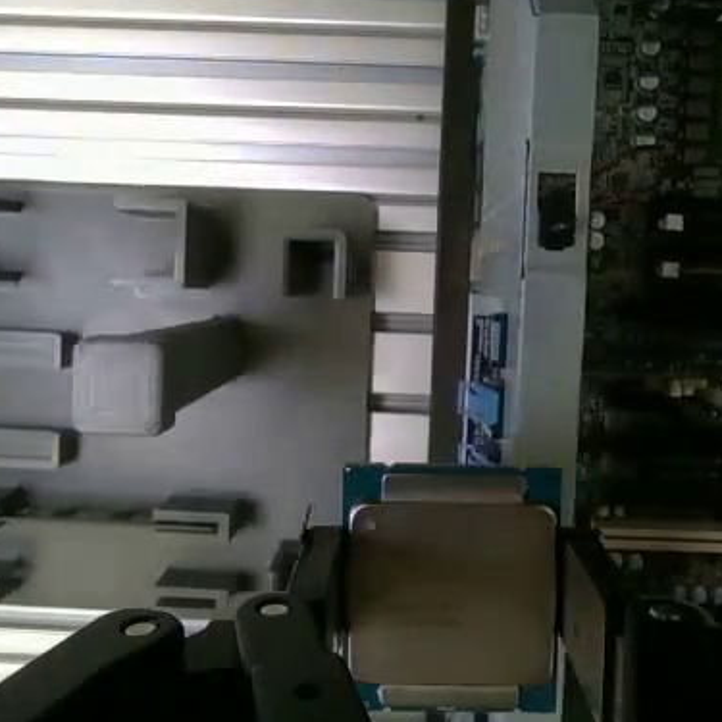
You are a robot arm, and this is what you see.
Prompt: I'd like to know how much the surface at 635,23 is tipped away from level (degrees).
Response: 2°.

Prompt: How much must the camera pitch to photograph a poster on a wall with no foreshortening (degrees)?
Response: 83°.

